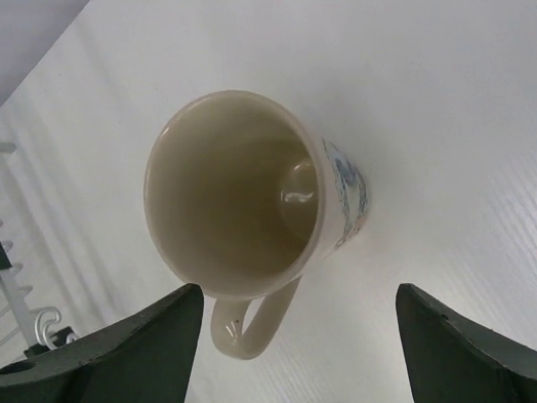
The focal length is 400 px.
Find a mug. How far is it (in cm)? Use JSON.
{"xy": [252, 198], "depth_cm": 27.6}
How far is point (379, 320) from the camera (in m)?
0.30
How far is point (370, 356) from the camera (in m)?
0.30
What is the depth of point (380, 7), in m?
0.28
